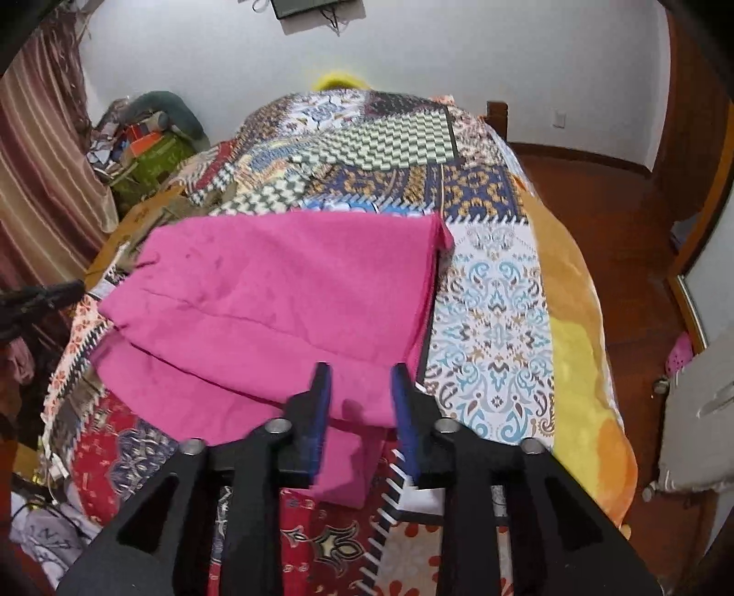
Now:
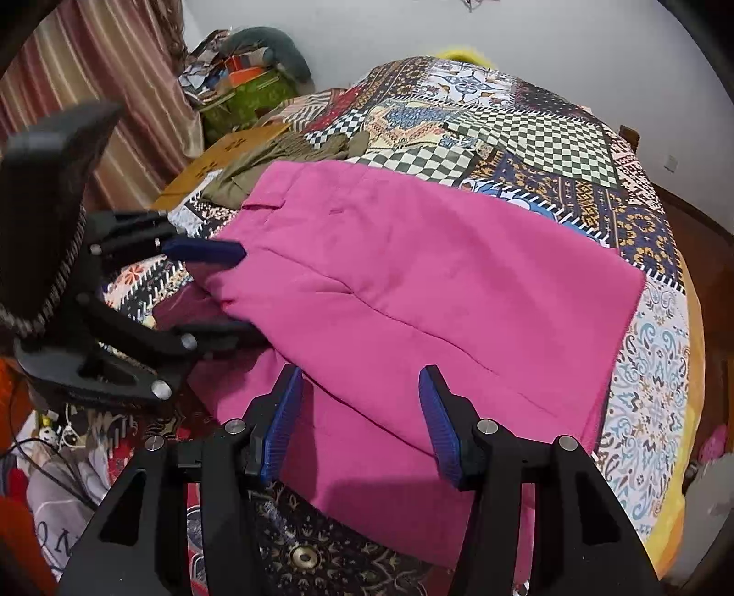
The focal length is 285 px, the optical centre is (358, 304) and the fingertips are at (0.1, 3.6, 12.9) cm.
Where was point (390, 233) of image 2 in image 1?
[219, 261]
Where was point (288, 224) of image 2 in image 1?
[159, 272]
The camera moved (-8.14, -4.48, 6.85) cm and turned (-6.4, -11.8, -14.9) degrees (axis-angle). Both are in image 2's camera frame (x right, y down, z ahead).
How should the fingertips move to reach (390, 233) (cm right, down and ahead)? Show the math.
Same point in image 1: (219, 261)
Lens distortion: too large to triangulate
Estimated depth ≈ 18.0 cm
Right of the camera = (x − centre x) × depth / focal length = (390 − 358) × 18.0 / 285 = 2.0 cm
Down from the camera = (y − centre y) × depth / focal length = (233 − 304) × 18.0 / 285 = -4.5 cm
Offset = (right, down, depth) − fingertips = (2.0, -4.5, 18.0) − (0.1, 3.6, 12.9) = (1.9, -8.1, 5.1) cm
Between the fingers? no
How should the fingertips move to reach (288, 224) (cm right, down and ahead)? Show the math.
Same point in image 1: (159, 272)
Lens distortion: too large to triangulate
Estimated depth ≈ 20.1 cm
Right of the camera ≈ -5.2 cm
Down from the camera ≈ -5.9 cm
Offset = (right, down, depth) − fingertips = (-5.2, -5.9, 20.1) − (0.1, 3.6, 12.9) = (-5.3, -9.5, 7.2) cm
Between the fingers? no
